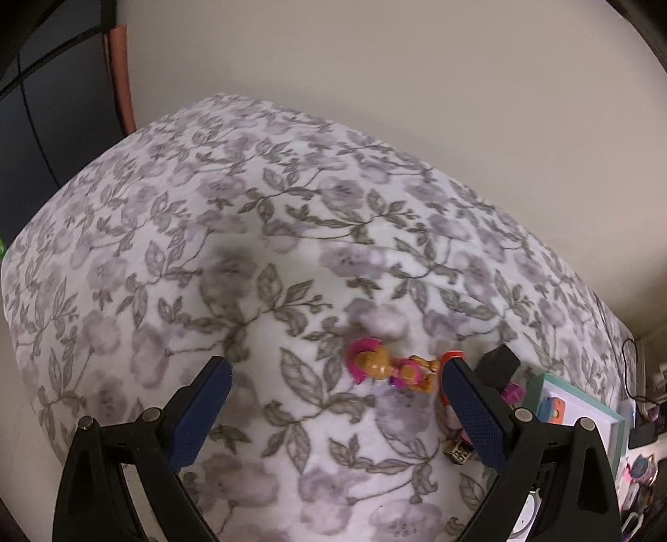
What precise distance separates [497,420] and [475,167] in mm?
470

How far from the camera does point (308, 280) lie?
26.8cm

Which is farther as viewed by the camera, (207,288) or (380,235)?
(380,235)

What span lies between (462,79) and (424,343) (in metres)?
0.42

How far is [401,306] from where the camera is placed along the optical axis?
0.874 feet

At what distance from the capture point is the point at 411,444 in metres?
0.19

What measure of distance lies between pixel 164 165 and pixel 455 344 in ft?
1.62

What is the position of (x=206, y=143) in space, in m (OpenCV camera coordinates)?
(-0.227, -0.232, 0.394)

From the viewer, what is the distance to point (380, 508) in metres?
0.15

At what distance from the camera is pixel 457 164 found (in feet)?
1.40

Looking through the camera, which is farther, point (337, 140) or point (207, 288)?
point (337, 140)

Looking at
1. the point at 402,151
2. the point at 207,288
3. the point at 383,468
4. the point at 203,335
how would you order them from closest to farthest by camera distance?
the point at 383,468 → the point at 203,335 → the point at 207,288 → the point at 402,151

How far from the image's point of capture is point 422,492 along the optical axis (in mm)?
163

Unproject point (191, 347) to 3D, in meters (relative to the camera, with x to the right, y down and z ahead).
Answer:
(-0.131, 0.068, 0.210)

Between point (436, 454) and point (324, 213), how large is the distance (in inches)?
11.64

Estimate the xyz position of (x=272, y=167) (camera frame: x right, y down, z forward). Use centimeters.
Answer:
(-9.2, -15.6, 36.8)

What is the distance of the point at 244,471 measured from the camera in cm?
15.9

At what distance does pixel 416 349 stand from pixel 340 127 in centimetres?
43.2

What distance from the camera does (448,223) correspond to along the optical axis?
0.35 m

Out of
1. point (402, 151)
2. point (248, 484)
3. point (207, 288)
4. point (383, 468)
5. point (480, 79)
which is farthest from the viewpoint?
point (402, 151)

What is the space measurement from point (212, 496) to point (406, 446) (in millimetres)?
174

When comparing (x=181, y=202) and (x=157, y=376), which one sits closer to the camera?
(x=157, y=376)

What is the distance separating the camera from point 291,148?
0.40m
